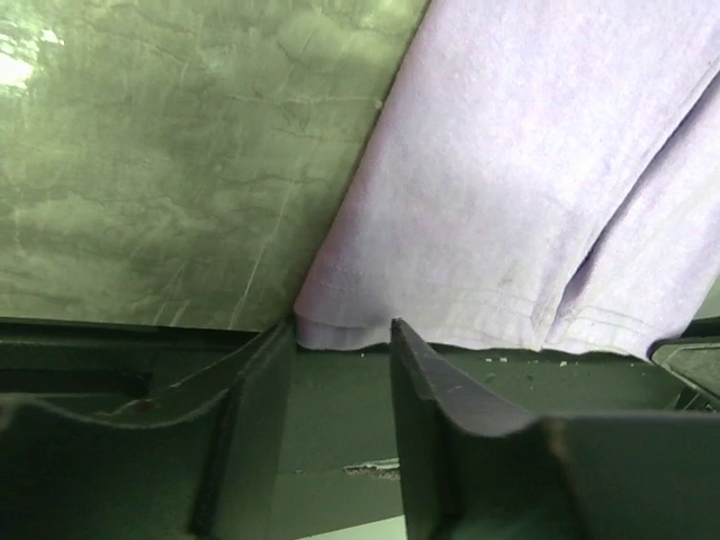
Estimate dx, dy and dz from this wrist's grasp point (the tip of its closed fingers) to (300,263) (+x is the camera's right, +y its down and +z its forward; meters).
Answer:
(-0.012, -0.021, -0.009)

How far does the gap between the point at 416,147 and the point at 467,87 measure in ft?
0.074

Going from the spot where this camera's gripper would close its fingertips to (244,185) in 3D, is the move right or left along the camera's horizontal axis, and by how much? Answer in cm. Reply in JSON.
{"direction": "left", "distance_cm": 2.5}

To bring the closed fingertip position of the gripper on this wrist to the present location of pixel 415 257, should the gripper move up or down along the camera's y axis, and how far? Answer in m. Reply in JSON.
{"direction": "up", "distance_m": 0.023}

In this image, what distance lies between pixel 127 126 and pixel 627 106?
165 millimetres

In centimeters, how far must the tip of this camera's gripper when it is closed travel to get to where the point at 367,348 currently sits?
2.7

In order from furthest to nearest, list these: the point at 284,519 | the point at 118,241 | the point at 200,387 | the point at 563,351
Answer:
the point at 563,351 > the point at 284,519 > the point at 118,241 > the point at 200,387

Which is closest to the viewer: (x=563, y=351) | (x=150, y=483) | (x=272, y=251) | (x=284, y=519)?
(x=150, y=483)

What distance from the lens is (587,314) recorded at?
0.219 m

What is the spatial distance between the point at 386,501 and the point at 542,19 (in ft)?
0.753

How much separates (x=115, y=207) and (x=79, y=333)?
4.0 centimetres

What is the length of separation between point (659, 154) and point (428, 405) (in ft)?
0.557

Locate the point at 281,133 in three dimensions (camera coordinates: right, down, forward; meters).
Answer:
(-0.020, -0.036, 0.114)

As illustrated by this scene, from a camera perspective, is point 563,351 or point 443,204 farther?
point 563,351

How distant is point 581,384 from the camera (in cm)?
26.9

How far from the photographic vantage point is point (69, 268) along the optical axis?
11.1 centimetres

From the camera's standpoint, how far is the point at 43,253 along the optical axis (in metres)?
0.107

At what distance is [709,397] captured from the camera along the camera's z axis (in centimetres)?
24.5

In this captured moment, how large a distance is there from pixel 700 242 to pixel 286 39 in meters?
0.240

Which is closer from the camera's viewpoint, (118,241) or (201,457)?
(201,457)

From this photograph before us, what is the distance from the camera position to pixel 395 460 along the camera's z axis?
0.722 feet

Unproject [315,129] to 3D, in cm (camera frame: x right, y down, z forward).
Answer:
(-1.1, -3.8, 11.8)

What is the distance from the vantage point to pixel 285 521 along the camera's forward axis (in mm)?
208

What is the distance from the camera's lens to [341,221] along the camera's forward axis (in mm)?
137

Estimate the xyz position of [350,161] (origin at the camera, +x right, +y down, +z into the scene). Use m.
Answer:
(-0.002, -0.032, 0.127)

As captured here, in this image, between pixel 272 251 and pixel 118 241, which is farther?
pixel 272 251

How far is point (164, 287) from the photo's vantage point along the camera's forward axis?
125 mm
